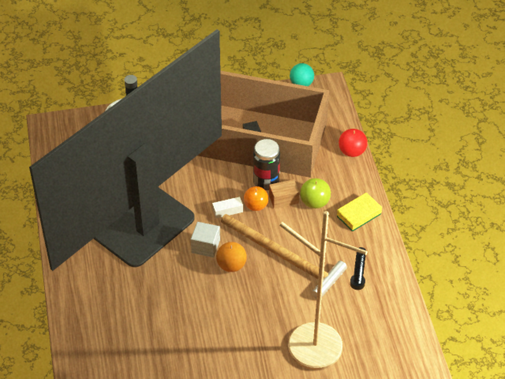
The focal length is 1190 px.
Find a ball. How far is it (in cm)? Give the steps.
Location: (301, 74)
Endpoints: (289, 74), (313, 74)
Apparent size = 313 - 289 = 24 px
True size ≈ 6.4 cm
Distance = focal length × true size / apparent size = 1190 × 6.4 / 24 = 317.3 cm
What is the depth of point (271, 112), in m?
3.150
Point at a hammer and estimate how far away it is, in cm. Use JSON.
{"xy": [287, 254], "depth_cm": 282.6}
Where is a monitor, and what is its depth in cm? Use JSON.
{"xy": [131, 163], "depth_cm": 269.4}
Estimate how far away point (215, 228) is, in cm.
283.6
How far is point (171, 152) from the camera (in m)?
2.826
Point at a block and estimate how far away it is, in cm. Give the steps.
Location: (284, 193)
Endpoints: (269, 197), (298, 190)
Apparent size = √((298 - 269)² + (197 - 190)²) = 30 px
True size ≈ 7.4 cm
Distance = focal length × true size / apparent size = 1190 × 7.4 / 30 = 293.5 cm
